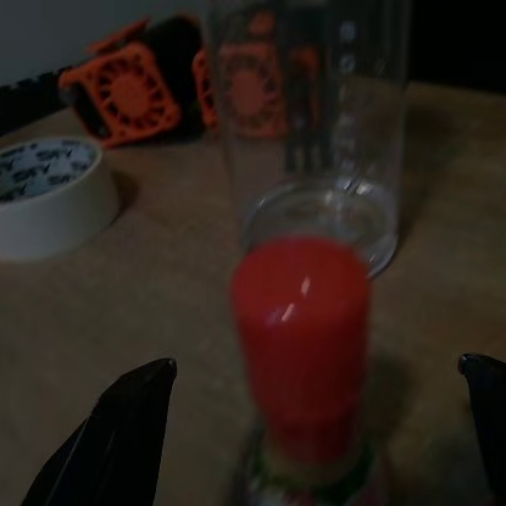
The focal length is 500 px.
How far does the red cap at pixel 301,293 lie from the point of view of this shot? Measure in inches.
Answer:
3.1 in from the camera.
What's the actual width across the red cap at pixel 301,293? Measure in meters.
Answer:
Probably around 0.022 m.
